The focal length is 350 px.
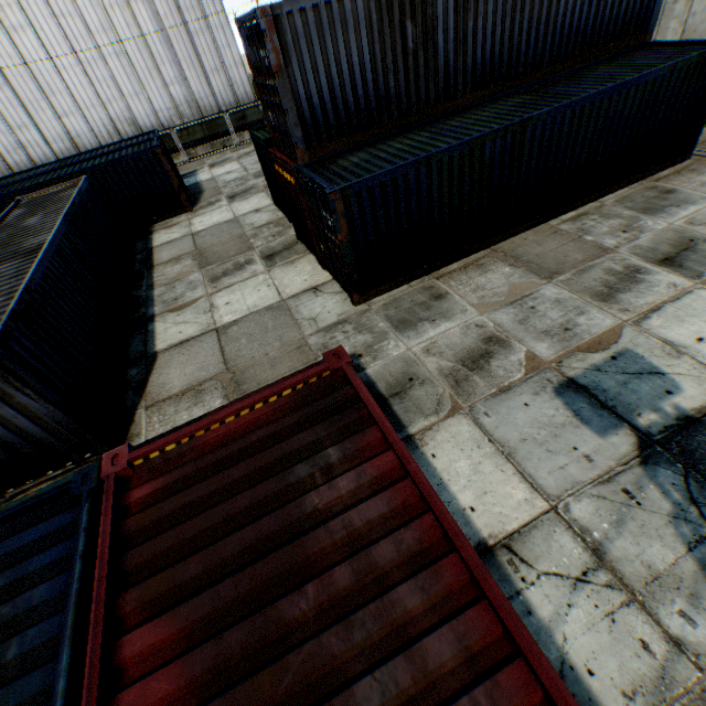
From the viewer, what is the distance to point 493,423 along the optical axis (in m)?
6.22

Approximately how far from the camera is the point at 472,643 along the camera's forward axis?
2043 mm

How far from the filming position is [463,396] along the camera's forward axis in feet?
22.1

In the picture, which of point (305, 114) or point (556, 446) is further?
point (305, 114)

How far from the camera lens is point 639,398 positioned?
19.7ft

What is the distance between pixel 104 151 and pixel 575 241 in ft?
72.4

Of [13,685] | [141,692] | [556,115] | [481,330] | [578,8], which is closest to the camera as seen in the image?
[141,692]

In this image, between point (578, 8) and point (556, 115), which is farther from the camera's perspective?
point (578, 8)

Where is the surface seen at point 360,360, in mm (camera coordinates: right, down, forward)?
(162, 162, 7977)

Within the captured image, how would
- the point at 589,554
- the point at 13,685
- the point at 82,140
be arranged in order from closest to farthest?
the point at 13,685 < the point at 589,554 < the point at 82,140

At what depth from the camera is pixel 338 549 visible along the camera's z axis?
2.56 meters

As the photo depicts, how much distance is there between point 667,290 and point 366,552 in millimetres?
8896

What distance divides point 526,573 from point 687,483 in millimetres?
2681

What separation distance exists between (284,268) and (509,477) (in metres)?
9.09

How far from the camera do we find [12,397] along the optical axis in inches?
230

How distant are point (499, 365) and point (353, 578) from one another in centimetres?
568

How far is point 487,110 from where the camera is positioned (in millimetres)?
9727

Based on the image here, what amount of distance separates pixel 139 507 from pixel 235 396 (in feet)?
16.0

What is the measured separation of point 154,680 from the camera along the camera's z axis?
2215 millimetres

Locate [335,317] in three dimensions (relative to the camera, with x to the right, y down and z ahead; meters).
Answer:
(-0.45, -0.94, 9.27)

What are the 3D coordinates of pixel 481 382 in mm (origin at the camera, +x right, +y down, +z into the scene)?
(2510, 571, 6895)

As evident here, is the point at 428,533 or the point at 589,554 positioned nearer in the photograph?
the point at 428,533

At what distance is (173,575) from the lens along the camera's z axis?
2639mm
